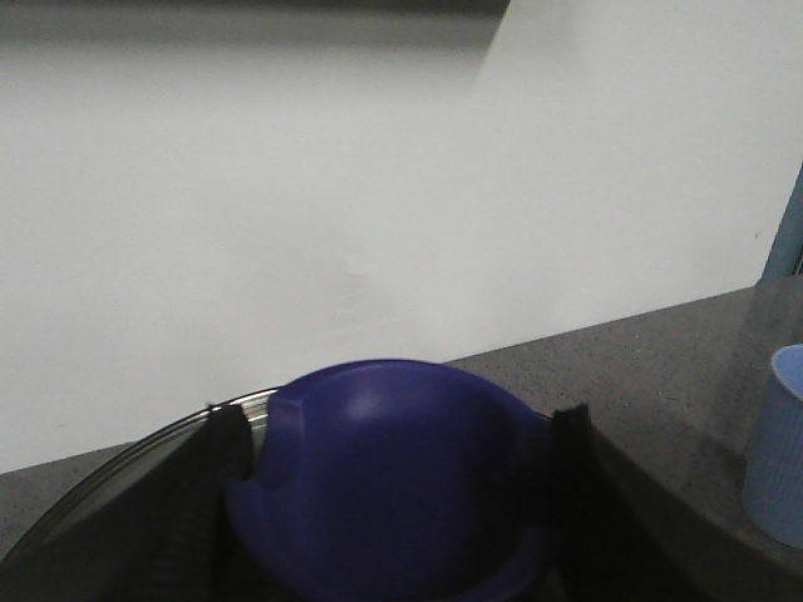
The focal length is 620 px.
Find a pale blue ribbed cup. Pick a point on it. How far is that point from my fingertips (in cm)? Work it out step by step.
Where the fingertips would meet: at (400, 451), depth ≈ 11.6 cm
Pale blue ribbed cup: at (773, 482), depth ≈ 37.0 cm
Forward = object depth − fingertip depth = 37.0 − 11.6 = 25.4 cm
Right of the fingertips ≈ 22.0 cm
Down from the fingertips ≈ 8.9 cm
Straight-line distance = √(forward² + right² + down²) = √(25.4² + 22.0² + 8.9²) = 34.8 cm
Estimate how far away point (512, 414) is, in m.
0.116
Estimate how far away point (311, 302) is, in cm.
42.7
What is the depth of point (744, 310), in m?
0.620
